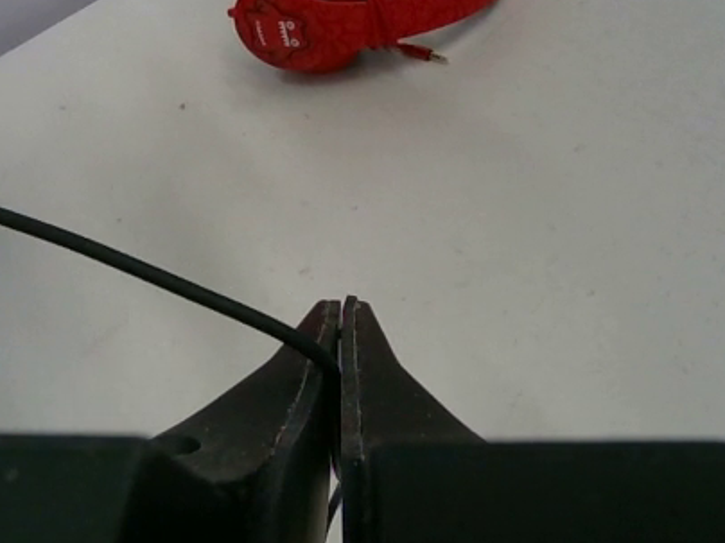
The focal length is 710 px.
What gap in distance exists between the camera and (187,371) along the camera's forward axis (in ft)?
1.115

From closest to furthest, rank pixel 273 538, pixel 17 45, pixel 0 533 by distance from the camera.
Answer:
pixel 0 533, pixel 273 538, pixel 17 45

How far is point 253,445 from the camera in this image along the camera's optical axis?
76 millimetres

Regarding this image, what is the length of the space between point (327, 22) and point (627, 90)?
0.172 meters

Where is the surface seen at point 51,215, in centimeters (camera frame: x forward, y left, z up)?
(45.7, 20.2, 3.6)

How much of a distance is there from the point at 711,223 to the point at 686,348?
0.065 m

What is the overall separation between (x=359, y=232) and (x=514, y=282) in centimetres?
8.8

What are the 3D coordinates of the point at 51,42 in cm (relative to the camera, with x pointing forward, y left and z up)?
(63.0, 28.3, 20.9)

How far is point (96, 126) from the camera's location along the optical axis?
1.670 ft

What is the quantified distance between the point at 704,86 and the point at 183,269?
289 mm

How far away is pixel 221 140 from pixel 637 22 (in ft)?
0.859

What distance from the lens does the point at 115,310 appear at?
1.250 feet

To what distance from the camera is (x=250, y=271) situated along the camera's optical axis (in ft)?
1.207

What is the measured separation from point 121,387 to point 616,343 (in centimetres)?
23.1

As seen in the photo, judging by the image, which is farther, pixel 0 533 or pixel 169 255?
pixel 169 255

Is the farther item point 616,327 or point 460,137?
point 460,137

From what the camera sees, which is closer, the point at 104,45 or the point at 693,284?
the point at 693,284

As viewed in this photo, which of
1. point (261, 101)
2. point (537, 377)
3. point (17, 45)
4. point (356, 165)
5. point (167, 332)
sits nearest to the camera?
point (537, 377)

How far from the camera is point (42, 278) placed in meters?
0.419

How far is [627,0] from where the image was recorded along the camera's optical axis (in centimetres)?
41.1

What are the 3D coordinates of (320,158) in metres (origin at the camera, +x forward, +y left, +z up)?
(0.408, 0.024, 0.066)

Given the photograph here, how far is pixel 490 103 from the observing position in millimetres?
391

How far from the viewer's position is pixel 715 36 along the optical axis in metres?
0.369
